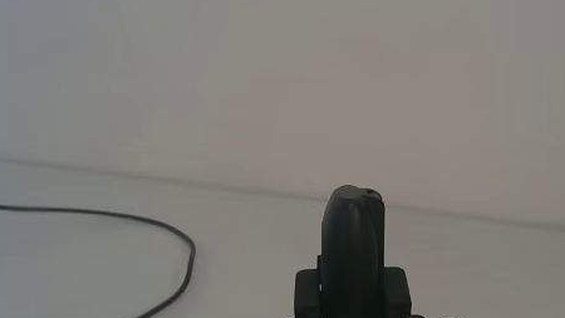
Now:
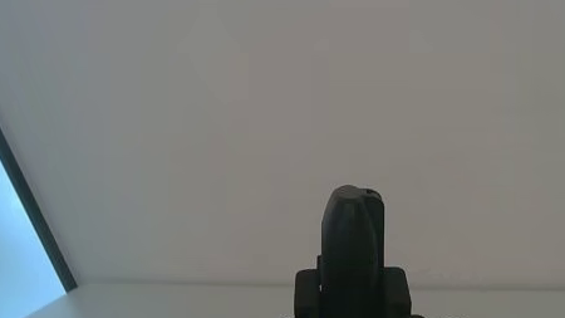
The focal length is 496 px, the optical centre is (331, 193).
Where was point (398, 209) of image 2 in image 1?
[250, 118]
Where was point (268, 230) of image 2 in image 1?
[117, 115]
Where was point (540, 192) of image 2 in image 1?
[368, 126]
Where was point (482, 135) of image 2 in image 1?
[334, 68]
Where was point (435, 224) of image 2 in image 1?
[279, 137]
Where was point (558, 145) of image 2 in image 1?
[389, 90]
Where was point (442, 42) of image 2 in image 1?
out of view
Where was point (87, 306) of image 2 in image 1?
out of view
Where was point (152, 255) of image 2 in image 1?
out of view
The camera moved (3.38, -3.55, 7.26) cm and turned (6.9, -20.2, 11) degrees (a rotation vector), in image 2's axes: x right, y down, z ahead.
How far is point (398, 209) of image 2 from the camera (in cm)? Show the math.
Same point in image 1: (250, 118)
Lens distortion: small
Without the rotation = (250, 118) rotated by (-6.9, 20.2, -11) degrees = (419, 178)
Shift in y = 178 - 209 = -31 px
Pixels from centre = 178 - 193 = -15 px
Depth = (focal length * move down - pixels from centre * move ahead) / shift = (496 * (-3.55) - (-15) * 7.26) / (-31) = (-1760.8 - (-108.9)) / (-31) = -1651.9 / (-31) = 53.3 cm
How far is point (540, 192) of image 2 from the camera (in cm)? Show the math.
Same point in image 1: (368, 126)
Lens distortion: small
Without the rotation = (368, 126) rotated by (-6.9, 20.2, -11) degrees = (545, 159)
Shift in y = 159 - 192 = -33 px
Pixels from centre = 159 - 193 = -34 px
Depth = (focal length * move down - pixels from centre * move ahead) / shift = (496 * (-3.55) - (-34) * 7.26) / (-33) = (-1760.8 - (-246.84)) / (-33) = -1513.96 / (-33) = 45.9 cm
